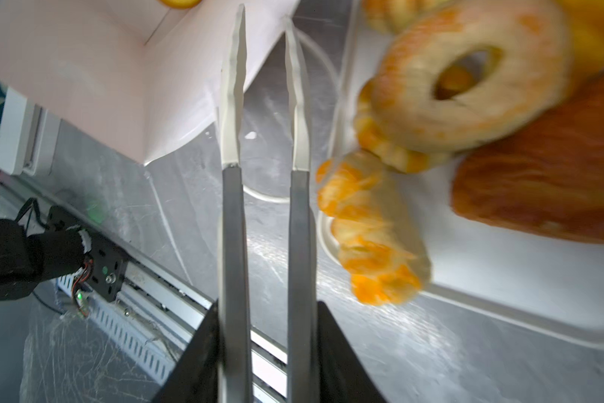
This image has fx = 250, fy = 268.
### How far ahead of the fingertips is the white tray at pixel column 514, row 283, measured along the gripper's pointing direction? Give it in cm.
Roughly 7.2 cm ahead of the tips.

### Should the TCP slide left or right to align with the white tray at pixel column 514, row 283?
Right for the white tray at pixel column 514, row 283.

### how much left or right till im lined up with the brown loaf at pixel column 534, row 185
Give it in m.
Close to 0.175 m right.

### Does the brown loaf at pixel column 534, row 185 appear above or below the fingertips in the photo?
The brown loaf at pixel column 534, row 185 appears above the fingertips in the photo.

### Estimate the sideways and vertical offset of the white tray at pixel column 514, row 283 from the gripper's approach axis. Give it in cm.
You'd move 19.0 cm right and 7.2 cm down.

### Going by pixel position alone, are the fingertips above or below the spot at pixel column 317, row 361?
In the photo, the fingertips are above the spot at pixel column 317, row 361.

